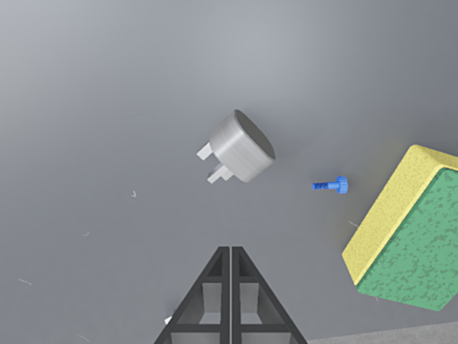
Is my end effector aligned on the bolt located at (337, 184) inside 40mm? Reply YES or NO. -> NO
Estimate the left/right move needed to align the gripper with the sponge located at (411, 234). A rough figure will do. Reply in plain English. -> The left/right gap between the gripper fingers and the sponge located at (411, 234) measures 117mm to the right.
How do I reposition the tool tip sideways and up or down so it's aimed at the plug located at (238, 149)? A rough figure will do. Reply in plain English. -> In the wrist camera view, aligning the jaws with the plug located at (238, 149) takes a move of 4mm to the right and 15mm up.
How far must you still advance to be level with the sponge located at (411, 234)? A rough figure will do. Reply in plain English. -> Depth-wise, along the approach, the sponge located at (411, 234) lies in front of the fingers by 66mm.
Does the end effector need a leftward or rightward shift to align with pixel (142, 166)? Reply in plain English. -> To line up with pixel (142, 166), the gripper must shift left.
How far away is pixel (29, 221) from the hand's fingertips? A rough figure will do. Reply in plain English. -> Straight-line range from the fingertips to pixel (29, 221): 210mm.
